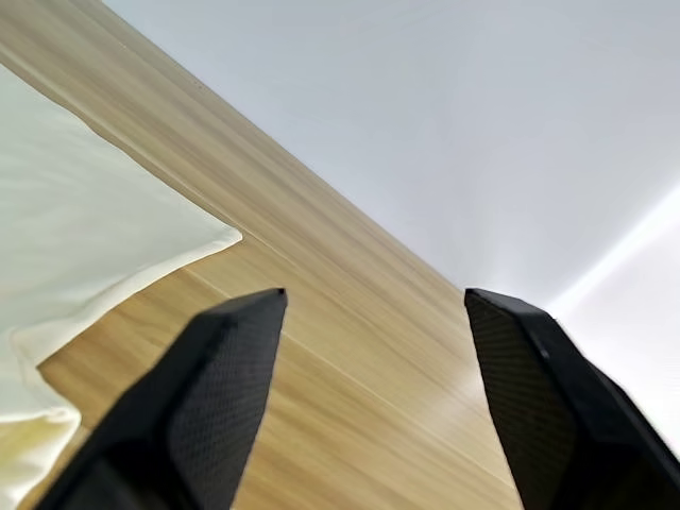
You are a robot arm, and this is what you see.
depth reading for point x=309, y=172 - 25 inches.
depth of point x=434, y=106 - 22 inches.
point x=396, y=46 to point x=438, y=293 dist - 17 inches.
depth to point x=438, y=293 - 26 inches.
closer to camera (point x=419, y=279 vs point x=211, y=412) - Point x=211, y=412.
